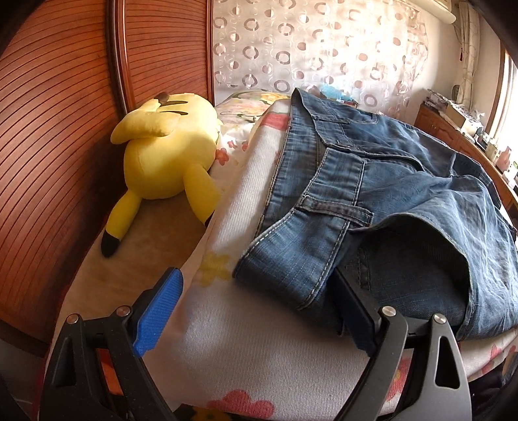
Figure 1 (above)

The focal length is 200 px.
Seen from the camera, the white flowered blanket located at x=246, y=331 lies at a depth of 9.2 cm.
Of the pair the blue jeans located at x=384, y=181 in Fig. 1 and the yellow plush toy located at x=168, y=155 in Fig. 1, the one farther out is the yellow plush toy.
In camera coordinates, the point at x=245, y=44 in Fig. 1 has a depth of 138.2 cm.
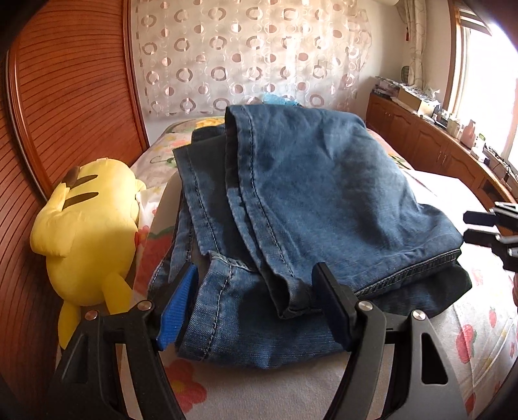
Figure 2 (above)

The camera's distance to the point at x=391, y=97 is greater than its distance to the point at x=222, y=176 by 108.3 cm.
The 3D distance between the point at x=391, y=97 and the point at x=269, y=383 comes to 206.5 cm.
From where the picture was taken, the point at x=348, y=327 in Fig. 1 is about 7.7 cm away.
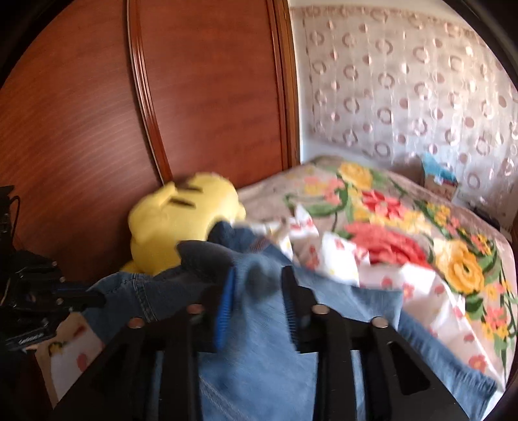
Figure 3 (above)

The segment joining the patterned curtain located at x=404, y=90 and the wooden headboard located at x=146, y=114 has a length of 163.7 cm.
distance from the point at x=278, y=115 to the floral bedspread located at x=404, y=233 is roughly 78.2 cm
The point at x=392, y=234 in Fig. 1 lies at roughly 11.1 cm from the camera.
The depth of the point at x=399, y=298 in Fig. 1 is 8.8 cm.
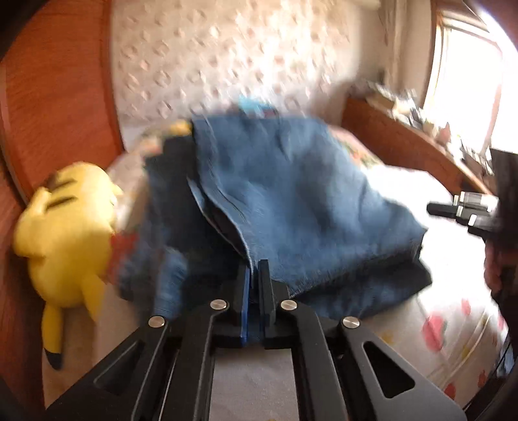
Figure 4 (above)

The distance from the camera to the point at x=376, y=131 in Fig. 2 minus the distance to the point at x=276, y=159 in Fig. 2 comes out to 138.7 cm.
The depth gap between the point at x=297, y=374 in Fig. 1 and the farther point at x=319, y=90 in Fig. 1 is 152.9 cm.
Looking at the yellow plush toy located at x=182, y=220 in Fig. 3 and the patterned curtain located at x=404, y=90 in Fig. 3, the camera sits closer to the yellow plush toy.
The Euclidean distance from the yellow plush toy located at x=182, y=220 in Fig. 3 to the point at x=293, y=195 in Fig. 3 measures 45.4 cm.
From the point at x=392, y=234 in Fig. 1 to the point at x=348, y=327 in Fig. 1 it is 6.9 cm.
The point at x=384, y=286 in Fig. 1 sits 9.7 cm from the camera.
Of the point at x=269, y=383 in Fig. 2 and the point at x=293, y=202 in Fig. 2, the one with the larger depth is the point at x=293, y=202 in Fig. 2.
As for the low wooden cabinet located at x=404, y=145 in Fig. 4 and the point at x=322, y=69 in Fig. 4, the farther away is the point at x=322, y=69 in Fig. 4.
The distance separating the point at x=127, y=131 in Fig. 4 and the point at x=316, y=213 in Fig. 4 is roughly 205.1 cm.
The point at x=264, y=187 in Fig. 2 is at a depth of 14.7 cm.
